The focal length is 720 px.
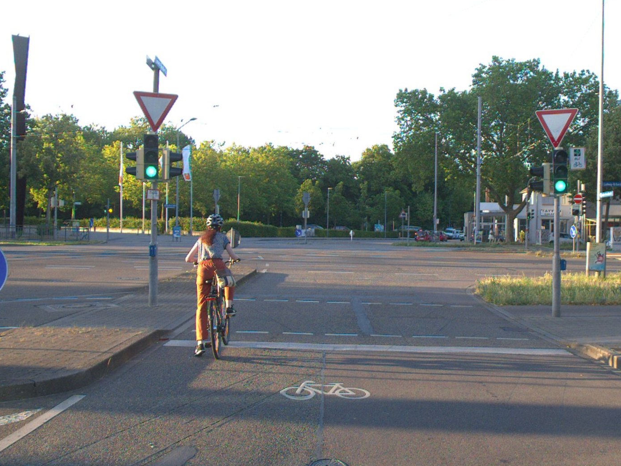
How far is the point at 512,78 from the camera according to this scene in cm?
6499

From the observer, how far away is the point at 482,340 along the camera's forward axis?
10.8 meters

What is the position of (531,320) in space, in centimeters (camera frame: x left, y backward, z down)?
(-417, -1339, 157)

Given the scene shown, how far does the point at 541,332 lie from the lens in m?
12.0

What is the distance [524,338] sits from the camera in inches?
440

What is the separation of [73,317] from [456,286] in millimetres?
11282

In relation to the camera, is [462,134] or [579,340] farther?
[462,134]

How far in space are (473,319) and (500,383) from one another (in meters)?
6.04

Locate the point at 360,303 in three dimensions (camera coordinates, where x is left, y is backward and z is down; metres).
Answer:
(-1.10, -15.78, 1.46)

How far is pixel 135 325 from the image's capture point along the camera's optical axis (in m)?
11.6

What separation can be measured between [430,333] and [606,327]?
10.4 ft

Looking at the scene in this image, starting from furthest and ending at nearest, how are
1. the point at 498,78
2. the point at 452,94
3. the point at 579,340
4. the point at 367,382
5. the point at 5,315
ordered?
the point at 452,94 > the point at 498,78 > the point at 5,315 > the point at 579,340 > the point at 367,382

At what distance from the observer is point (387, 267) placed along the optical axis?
90.0ft

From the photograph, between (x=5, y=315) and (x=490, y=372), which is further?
(x=5, y=315)

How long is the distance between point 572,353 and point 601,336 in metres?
1.58

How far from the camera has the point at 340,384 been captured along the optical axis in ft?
25.1

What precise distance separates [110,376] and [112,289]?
10987mm

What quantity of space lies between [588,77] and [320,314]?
198ft

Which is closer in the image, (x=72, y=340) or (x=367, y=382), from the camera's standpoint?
(x=367, y=382)

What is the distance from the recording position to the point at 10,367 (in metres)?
7.28

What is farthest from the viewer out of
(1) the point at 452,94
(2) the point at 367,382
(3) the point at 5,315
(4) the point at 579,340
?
(1) the point at 452,94

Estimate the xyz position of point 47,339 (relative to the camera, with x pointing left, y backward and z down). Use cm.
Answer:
(333, -950, 129)

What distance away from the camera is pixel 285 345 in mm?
9930
